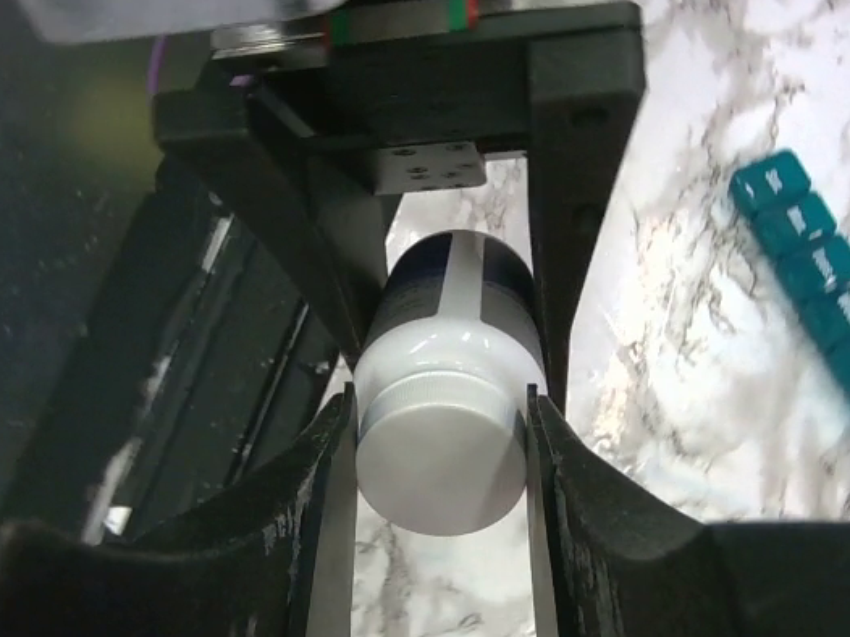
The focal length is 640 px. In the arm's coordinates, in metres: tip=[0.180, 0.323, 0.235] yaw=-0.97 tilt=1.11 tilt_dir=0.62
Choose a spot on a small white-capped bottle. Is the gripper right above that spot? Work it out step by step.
Small white-capped bottle: at (448, 366)
Where the gripper would land: (447, 413)
Gap right in the image ≈ 0.001 m
Gap up in the image ≈ 0.010 m
Image right, in the arm's axes = (cos(yaw), sin(yaw)) = (cos(-0.97), sin(-0.97)) = (0.565, -0.825)
Image up, in the arm's axes = (-sin(yaw), cos(yaw)) = (0.825, 0.565)
Move = gap right × image right + gap up × image up = 0.001 × (0.565, -0.825) + 0.010 × (0.825, 0.565) = (0.009, 0.005) m
New position = tip + move = (0.180, 0.323) + (0.009, 0.005) = (0.189, 0.328) m
Length of the move = √(0.009² + 0.005²) = 0.010 m
Lined up (within 0.02 m)? 0.010 < 0.02, so yes
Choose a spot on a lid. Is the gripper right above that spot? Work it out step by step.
Lid: at (441, 451)
Where the gripper would land: (447, 413)
Gap right in the image ≈ 0.000 m
Gap up in the image ≈ -0.009 m
Image right, in the arm's axes = (cos(yaw), sin(yaw)) = (cos(-0.97), sin(-0.97)) = (0.565, -0.825)
Image up, in the arm's axes = (-sin(yaw), cos(yaw)) = (0.825, 0.565)
Move = gap right × image right + gap up × image up = 0.000 × (0.565, -0.825) + (-0.009) × (0.825, 0.565) = (-0.007, -0.005) m
New position = tip + move = (0.180, 0.323) + (-0.007, -0.005) = (0.173, 0.318) m
Length of the move = √((-0.007)² + (-0.005)²) = 0.009 m
Lined up (within 0.02 m)? 0.009 < 0.02, so yes
